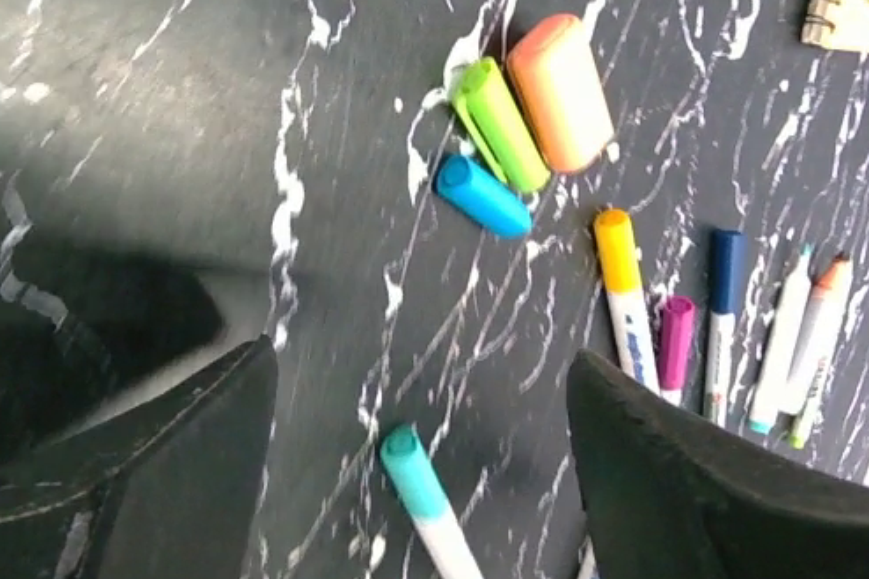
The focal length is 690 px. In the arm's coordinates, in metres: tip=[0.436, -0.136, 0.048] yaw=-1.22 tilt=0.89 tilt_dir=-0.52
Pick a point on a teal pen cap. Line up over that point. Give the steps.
Teal pen cap: pixel (405, 460)
Going straight down, the gripper lands at: (323, 312)
Gap right in the picture ≈ 0.019 m
Gap up in the picture ≈ -0.047 m
Picture right, in the arm's axes = (cos(yaw), sin(yaw)) = (cos(-1.22), sin(-1.22)) = (0.344, -0.939)
Picture up, in the arm's axes = (-sin(yaw), cos(yaw)) = (0.939, 0.344)
Move = gap right · picture right + gap up · picture up = 0.019 · (0.344, -0.939) + (-0.047) · (0.939, 0.344) = (-0.038, -0.034) m
Goal = tip + move = (0.436, -0.136) + (-0.038, -0.034) = (0.398, -0.170) m
Distance to move = √((-0.038)² + (-0.034)²) = 0.051 m
Lined up already (within 0.02 m)? 0.051 ≥ 0.02, so no
